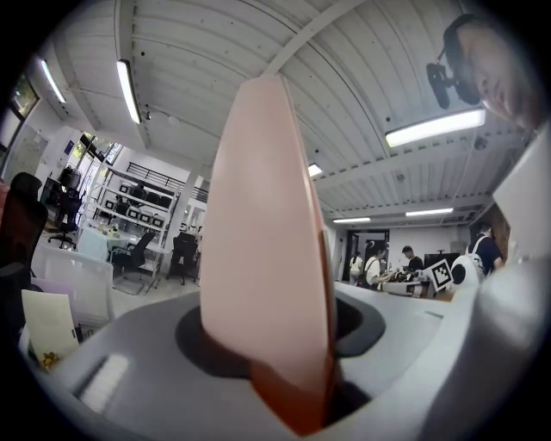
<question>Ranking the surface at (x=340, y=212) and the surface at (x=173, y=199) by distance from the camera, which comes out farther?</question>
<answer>surface at (x=340, y=212)</answer>
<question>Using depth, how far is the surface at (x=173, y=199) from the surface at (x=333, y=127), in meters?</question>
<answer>3.12</answer>
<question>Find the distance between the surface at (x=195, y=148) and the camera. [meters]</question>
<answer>2.43</answer>
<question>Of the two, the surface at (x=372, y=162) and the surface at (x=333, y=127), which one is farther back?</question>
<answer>surface at (x=372, y=162)</answer>
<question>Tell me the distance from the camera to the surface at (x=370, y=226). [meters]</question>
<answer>4.62</answer>
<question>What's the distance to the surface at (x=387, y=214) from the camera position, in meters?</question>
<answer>3.37</answer>
